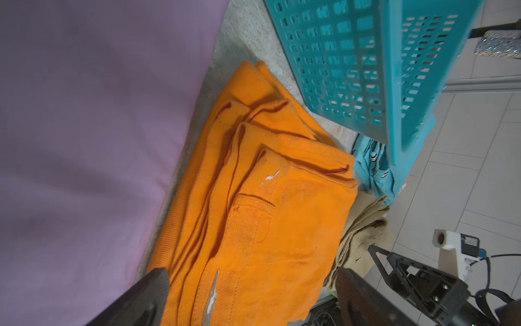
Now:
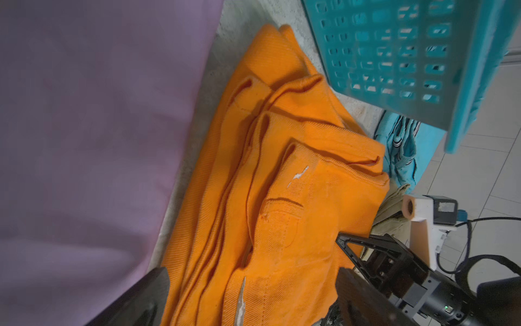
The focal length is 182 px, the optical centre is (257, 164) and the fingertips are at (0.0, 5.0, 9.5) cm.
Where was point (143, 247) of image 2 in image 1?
[142, 231]
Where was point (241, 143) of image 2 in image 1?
[224, 150]
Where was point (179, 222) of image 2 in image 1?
[171, 213]
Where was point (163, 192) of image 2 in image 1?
[161, 187]
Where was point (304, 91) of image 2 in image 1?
[276, 111]
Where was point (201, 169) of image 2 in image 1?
[191, 170]
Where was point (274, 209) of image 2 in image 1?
[246, 203]
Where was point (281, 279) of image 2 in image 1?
[253, 273]
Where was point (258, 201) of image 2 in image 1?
[234, 195]
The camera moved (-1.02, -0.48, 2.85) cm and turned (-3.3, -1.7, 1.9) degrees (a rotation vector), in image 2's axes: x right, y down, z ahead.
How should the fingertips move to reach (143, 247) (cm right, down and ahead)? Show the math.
Match in image 1: (142, 231)
Lens distortion: small
Corrected for the turn = (142, 231) rotated by (3.3, 1.7, -1.9) degrees = (154, 222)
Parallax in y = 222 - 247 = -25 px
Pixels from centre = 222 - 164 = 58 px
Depth = (focal length * move down - pixels from centre * move ahead) / parallax = (182 * (-0.48) - 58 * 2.85) / (-25) = (-87.36 - 165.3) / (-25) = -252.66 / (-25) = 10.1 cm
Right of the camera: about -6.3 cm
Down from the camera: about 4.3 cm
From the fingertips = (right, down, depth) - fingertips = (-6.3, 4.3, 10.1) - (0.0, 5.0, 9.5) = (-6.3, -0.7, 0.6) cm
Between the fingers? no
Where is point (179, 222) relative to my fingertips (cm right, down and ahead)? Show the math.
Match in image 1: (171, 213)
Lens distortion: small
Corrected for the turn = (171, 213) rotated by (3.3, 1.7, -1.9) degrees = (180, 204)
Parallax in y = 204 - 222 = -18 px
Pixels from centre = 204 - 164 = 40 px
Depth = (focal length * move down - pixels from centre * move ahead) / parallax = (182 * (-0.48) - 40 * 2.85) / (-18) = (-87.36 - 114) / (-18) = -201.36 / (-18) = 11.2 cm
Right of the camera: about -4.8 cm
Down from the camera: about 3.3 cm
From the fingertips = (right, down, depth) - fingertips = (-4.8, 3.3, 11.2) - (0.0, 5.0, 9.5) = (-4.8, -1.7, 1.7) cm
Between the fingers? no
